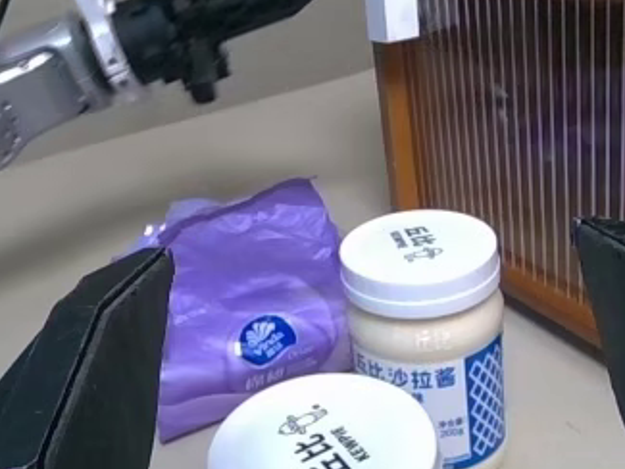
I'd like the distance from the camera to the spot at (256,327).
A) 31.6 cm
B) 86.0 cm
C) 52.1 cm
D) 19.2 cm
A) 31.6 cm
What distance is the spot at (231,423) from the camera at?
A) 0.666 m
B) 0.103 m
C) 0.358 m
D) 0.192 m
D) 0.192 m
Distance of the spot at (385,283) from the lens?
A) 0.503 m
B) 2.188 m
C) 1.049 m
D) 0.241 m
D) 0.241 m
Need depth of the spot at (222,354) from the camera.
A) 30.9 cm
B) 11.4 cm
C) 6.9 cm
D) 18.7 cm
A) 30.9 cm
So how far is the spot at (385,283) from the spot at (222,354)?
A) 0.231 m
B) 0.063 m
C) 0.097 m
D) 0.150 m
C) 0.097 m
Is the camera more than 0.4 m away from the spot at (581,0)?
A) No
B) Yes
A) No
